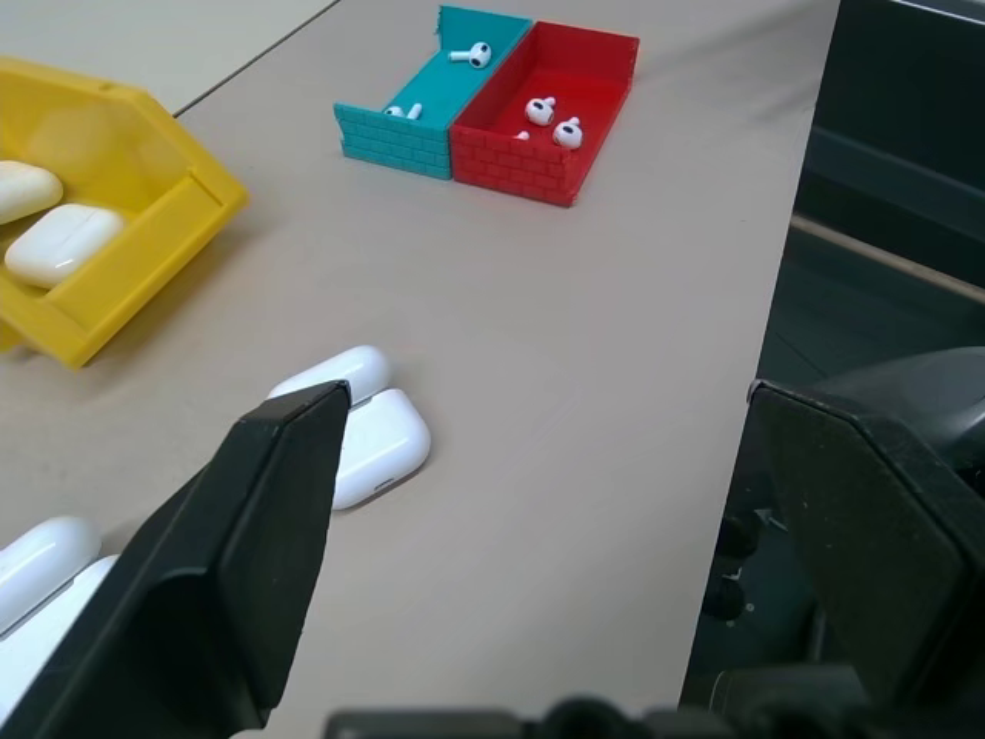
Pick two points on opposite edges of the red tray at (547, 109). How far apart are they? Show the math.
Real span ≈ 7.6 cm
Edge pixels: (489, 79), (604, 138)
Span in the image = √((604 - 489)² + (138 - 79)²) = 129 px
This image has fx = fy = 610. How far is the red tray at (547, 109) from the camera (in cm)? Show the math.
Distance = focal length × real span / span in the image = 610 × 7.6 / 129 = 35.9 cm
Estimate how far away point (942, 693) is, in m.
0.06
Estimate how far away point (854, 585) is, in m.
0.07
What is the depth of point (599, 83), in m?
0.39
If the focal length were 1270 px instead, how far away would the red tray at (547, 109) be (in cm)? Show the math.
Distance = focal length × real span / span in the image = 1270 × 7.6 / 129 = 74.8 cm
